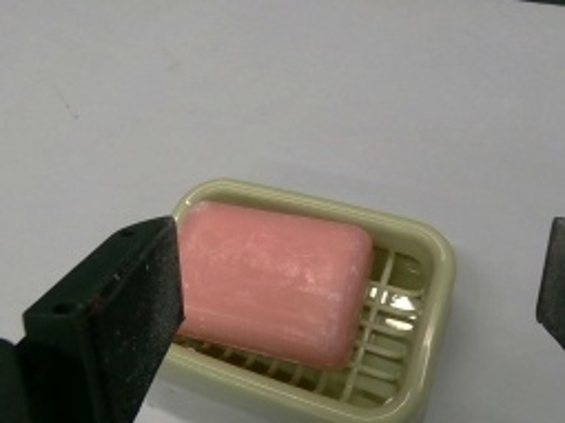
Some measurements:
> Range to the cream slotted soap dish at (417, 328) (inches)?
6.6in.
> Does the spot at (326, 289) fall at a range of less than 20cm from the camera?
Yes.
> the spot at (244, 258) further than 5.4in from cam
Yes.
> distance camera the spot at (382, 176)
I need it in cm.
24.8cm.
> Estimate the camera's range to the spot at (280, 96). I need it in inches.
11.7in.
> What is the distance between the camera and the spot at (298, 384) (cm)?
17.9cm.
